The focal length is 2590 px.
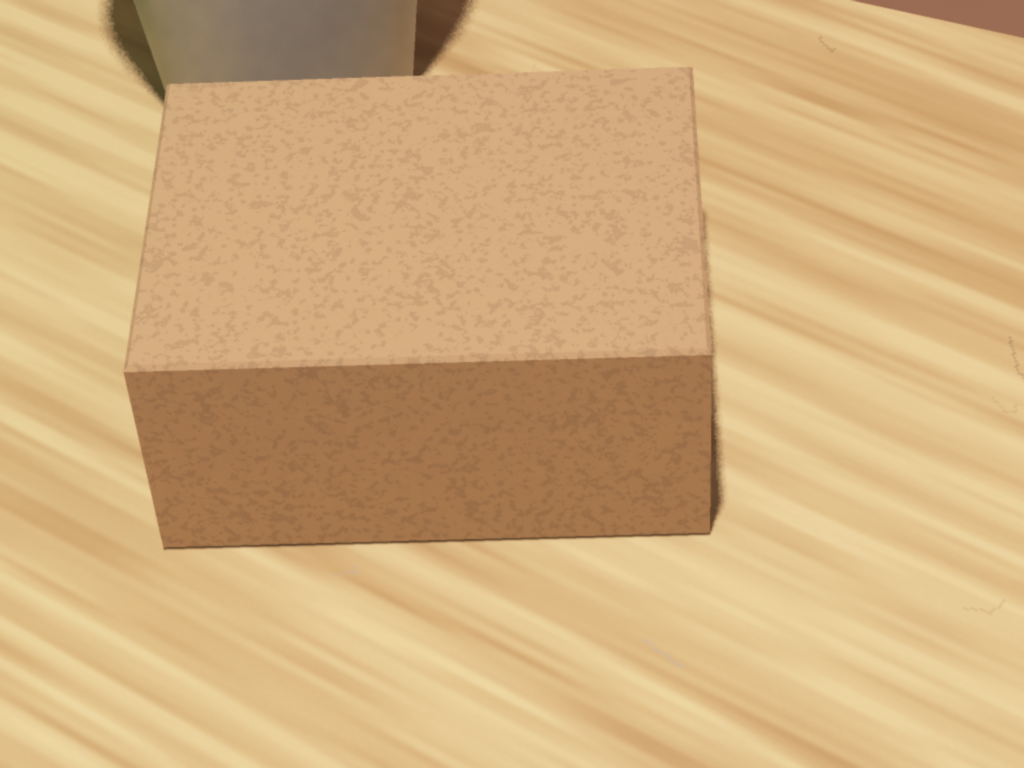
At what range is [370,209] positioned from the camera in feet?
1.474

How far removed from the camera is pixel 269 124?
0.466 meters

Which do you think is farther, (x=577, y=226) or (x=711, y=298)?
(x=711, y=298)

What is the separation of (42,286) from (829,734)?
0.601 ft

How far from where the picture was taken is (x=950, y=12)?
548 mm

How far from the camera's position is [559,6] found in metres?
0.560

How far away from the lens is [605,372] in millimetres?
426

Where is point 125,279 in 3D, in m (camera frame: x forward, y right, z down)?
(0.508, -0.076, -0.021)

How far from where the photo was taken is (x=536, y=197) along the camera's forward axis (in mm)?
449

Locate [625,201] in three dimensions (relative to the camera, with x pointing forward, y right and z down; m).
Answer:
(0.448, 0.020, -0.032)

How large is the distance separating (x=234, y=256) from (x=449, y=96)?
0.054 metres

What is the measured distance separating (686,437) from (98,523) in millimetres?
108

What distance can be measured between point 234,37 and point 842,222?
0.124 m

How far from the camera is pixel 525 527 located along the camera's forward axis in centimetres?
45.4

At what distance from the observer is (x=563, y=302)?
1.415ft

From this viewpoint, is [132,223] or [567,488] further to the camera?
[132,223]

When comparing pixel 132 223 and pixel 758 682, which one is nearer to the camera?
pixel 758 682

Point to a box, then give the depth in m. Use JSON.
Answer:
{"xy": [425, 310], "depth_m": 0.431}
